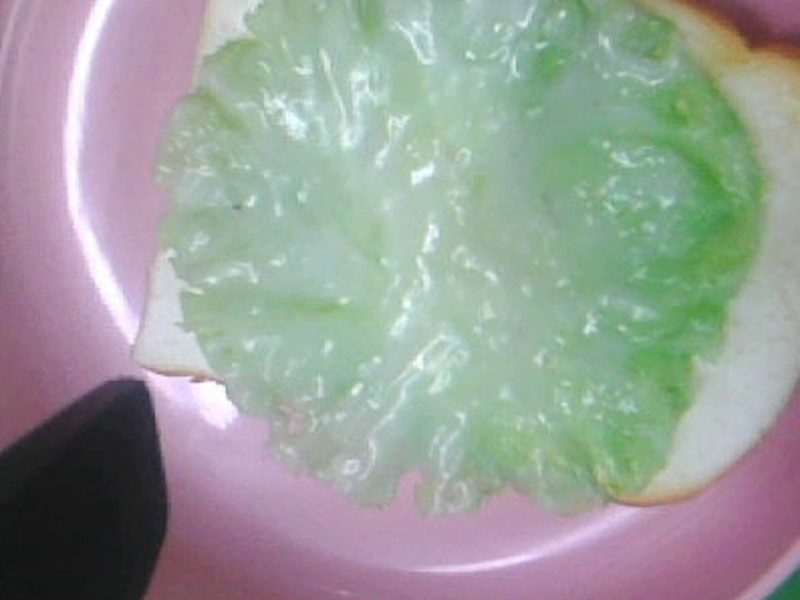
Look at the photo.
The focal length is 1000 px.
Operator: Does the hand have to go higher or lower in its camera image to point at the plate seen at 41,27? Format: JSON
Robot: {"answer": "up"}
Operator: Is the plate seen at 41,27 to the gripper's left or to its right? Format: JSON
Robot: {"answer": "left"}
Operator: Given the gripper's current pointing direction, how far ahead of the fingertips is the plate seen at 41,27, in mm? Format: JSON
Robot: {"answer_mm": 111}
